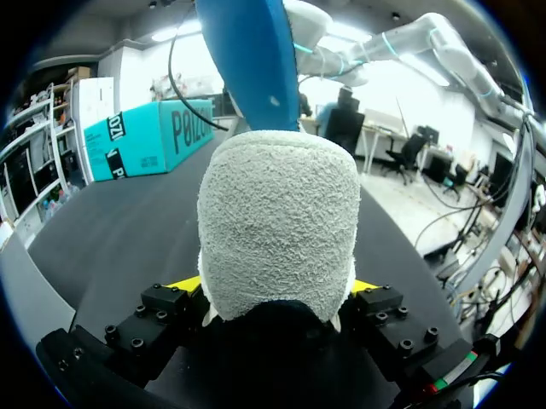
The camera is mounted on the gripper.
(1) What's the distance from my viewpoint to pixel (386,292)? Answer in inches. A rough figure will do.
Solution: 3in.
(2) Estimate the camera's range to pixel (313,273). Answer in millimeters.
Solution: Somewhere near 60mm.
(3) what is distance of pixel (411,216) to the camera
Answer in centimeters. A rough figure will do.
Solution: Depth: 166cm.
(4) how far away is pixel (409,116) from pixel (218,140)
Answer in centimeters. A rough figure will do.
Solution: That's roughly 404cm.
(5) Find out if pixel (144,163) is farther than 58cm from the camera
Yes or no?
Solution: No.
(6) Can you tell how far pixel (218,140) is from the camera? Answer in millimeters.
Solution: 624mm, roughly.
